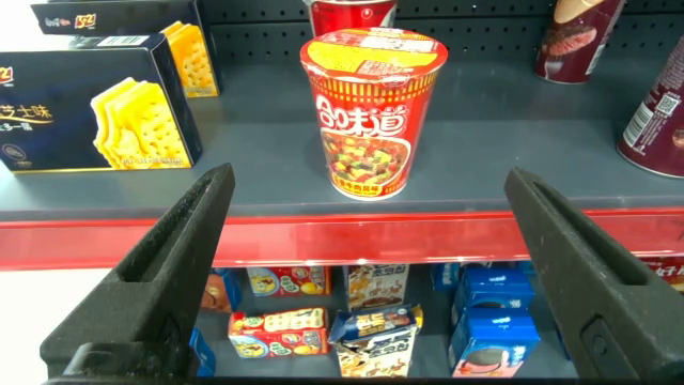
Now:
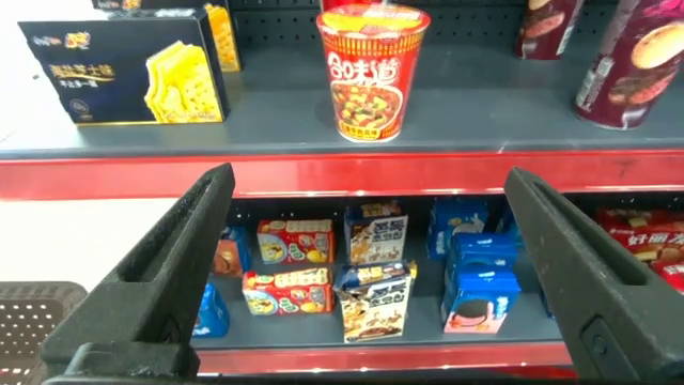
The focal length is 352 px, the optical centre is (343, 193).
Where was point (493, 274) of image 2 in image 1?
[508, 320]
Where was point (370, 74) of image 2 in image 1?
[370, 124]
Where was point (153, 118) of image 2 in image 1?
[107, 164]
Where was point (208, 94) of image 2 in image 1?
[172, 137]
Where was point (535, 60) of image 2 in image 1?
[561, 81]
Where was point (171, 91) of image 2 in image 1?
[125, 134]
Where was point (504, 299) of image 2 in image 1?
[521, 349]
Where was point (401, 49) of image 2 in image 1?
[410, 94]
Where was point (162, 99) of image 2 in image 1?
[116, 144]
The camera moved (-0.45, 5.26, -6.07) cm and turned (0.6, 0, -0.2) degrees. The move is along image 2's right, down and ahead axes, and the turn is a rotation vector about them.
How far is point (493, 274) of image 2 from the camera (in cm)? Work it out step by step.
In image 1: (508, 320)
Lens distortion: small
Without the rotation = (508, 320) rotated by (-0.6, 0, 0.2) degrees = (508, 325)
Parallax in y = 325 − 274 = 51 px
Pixels from centre = 325 − 193 = 132 px
Depth = (focal length × move down − pixels from centre × move ahead) / parallax = (352 × 5.26 − 132 × (-6.07)) / 51 = (1851.52 − (-801.24)) / 51 = 2652.76 / 51 = 52.0 cm
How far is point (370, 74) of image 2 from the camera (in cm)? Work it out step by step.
In image 1: (370, 124)
Lens distortion: small
Without the rotation = (370, 124) rotated by (-0.6, 0, 0.2) degrees = (370, 128)
Parallax in y = 128 − 74 = 54 px
Pixels from centre = 128 − 193 = -65 px
Depth = (focal length × move down − pixels from centre × move ahead) / parallax = (352 × 5.26 − (-65) × (-6.07)) / 54 = (1851.52 − 394.55) / 54 = 1456.97 / 54 = 27.0 cm
